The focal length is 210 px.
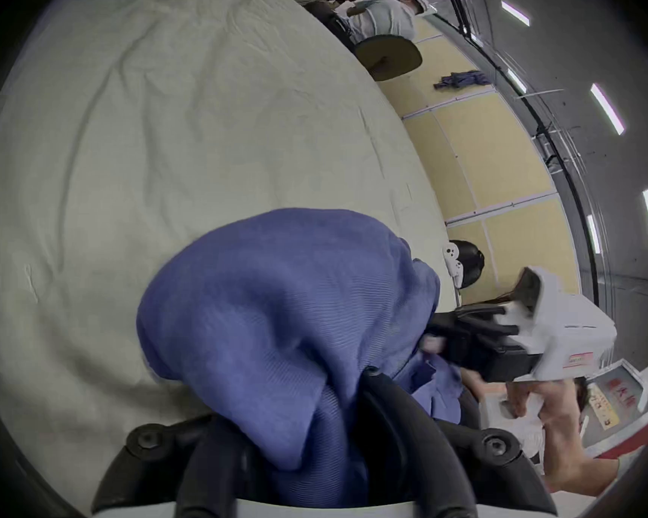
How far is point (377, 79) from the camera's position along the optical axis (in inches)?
42.49

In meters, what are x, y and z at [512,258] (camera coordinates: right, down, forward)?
(1.243, -0.012, 1.057)

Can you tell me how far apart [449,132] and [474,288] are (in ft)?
3.91

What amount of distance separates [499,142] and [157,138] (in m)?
1.88

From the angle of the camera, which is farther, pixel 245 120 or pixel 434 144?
pixel 434 144

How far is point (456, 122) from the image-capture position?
125.6 centimetres

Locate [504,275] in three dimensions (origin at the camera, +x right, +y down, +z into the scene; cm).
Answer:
(119.5, 10.1, 108.9)

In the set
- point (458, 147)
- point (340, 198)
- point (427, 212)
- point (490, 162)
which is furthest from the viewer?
point (458, 147)

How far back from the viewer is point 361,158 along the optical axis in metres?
0.24

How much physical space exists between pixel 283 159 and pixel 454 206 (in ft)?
5.01

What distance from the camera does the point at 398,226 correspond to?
29.1cm

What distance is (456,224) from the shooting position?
1.29 metres

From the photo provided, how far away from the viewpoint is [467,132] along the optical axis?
3.987ft

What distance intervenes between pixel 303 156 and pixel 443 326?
18.8 cm

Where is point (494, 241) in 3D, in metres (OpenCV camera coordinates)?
(1.132, -0.127, 1.137)

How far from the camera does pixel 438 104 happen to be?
1325mm

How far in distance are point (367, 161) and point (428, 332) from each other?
21.9cm

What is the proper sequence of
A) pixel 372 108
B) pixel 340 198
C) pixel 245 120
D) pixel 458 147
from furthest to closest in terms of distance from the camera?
1. pixel 458 147
2. pixel 372 108
3. pixel 340 198
4. pixel 245 120

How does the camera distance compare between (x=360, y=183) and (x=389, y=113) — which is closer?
(x=360, y=183)

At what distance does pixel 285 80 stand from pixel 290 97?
0.02m

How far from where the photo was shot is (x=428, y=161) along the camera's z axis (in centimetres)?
140.3

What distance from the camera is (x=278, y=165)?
127 mm

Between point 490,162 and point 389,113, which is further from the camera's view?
point 490,162
